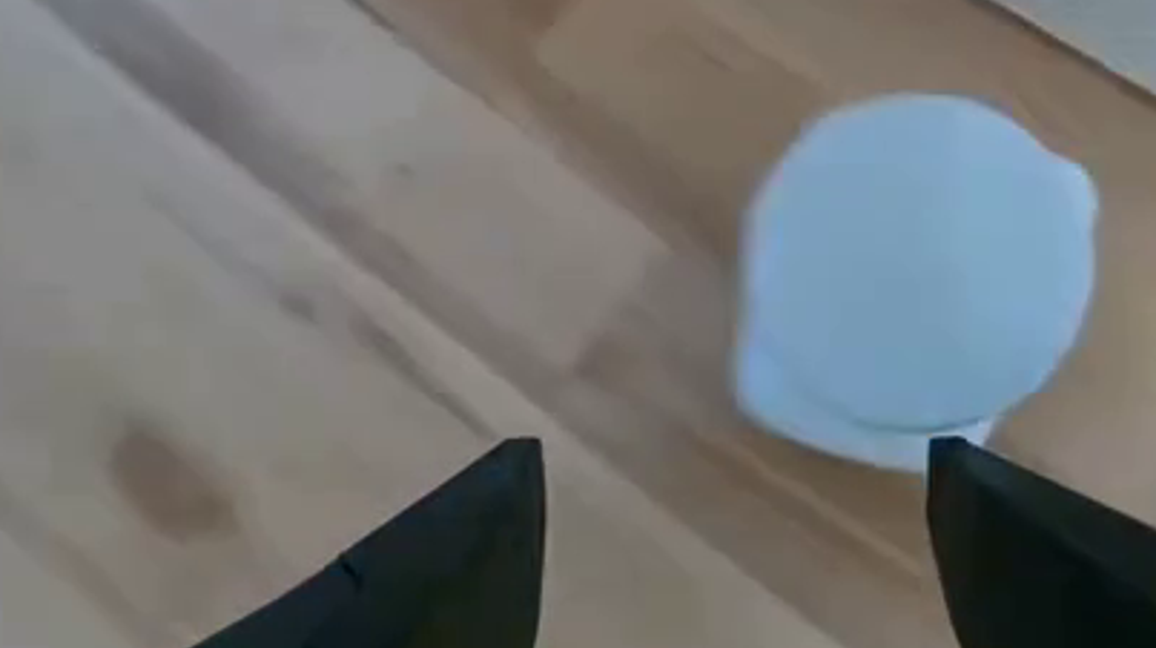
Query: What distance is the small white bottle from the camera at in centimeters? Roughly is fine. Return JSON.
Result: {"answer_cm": 11}
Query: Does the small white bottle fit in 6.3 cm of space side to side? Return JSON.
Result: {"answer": true}
